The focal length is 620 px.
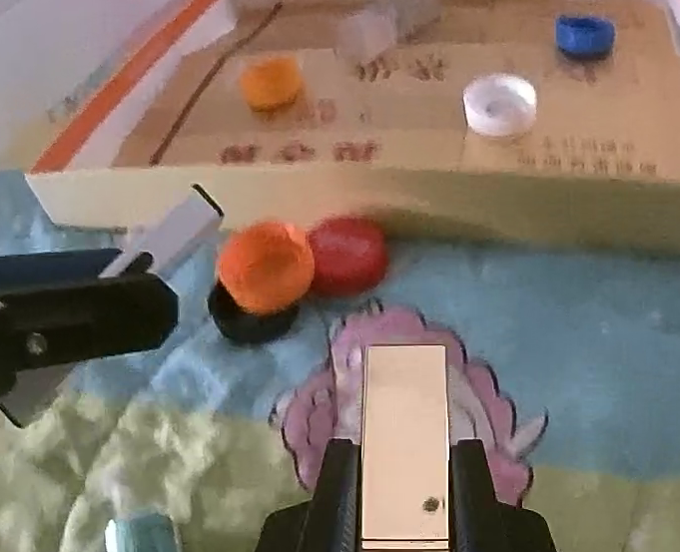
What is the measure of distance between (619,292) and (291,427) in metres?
0.111

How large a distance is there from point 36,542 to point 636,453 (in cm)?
18.5

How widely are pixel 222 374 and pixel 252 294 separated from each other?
0.031 meters

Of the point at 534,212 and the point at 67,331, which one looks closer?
the point at 67,331

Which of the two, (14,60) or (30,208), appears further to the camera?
(14,60)

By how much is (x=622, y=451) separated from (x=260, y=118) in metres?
0.222

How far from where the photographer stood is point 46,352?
125 millimetres

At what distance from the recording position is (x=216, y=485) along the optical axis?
6.72 inches

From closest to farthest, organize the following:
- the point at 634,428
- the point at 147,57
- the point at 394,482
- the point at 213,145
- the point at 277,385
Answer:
the point at 394,482 → the point at 634,428 → the point at 277,385 → the point at 213,145 → the point at 147,57

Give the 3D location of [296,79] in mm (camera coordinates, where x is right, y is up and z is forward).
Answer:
(-23, 96, 292)

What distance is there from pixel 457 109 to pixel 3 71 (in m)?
0.295

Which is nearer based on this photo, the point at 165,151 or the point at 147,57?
the point at 165,151

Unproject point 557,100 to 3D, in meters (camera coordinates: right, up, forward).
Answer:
(0.095, 0.079, 0.255)

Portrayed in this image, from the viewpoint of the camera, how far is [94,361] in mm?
213

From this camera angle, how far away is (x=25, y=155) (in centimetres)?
34.3

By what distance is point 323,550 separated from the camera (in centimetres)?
8.5

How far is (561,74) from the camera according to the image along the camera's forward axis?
0.268 metres

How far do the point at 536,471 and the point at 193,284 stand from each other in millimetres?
140

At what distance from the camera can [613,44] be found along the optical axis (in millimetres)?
280

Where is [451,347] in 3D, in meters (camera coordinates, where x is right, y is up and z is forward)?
(0.034, -0.022, 0.184)

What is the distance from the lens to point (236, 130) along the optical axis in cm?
29.1

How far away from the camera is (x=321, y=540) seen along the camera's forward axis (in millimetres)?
88

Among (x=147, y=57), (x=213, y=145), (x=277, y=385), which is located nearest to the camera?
(x=277, y=385)
